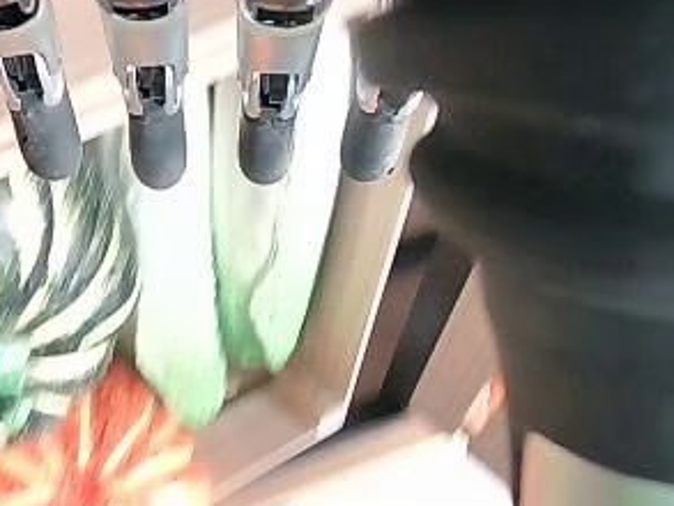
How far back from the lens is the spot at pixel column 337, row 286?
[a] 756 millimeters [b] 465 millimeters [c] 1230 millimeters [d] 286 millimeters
[b] 465 millimeters
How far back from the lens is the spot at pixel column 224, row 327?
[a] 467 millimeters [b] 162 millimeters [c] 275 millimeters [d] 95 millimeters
[a] 467 millimeters
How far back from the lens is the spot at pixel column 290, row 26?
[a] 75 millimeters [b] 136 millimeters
[b] 136 millimeters
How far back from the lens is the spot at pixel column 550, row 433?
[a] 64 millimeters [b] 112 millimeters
[a] 64 millimeters
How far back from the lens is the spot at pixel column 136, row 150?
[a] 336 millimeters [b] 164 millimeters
[b] 164 millimeters
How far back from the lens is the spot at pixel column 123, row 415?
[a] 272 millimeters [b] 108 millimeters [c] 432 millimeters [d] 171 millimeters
[c] 432 millimeters
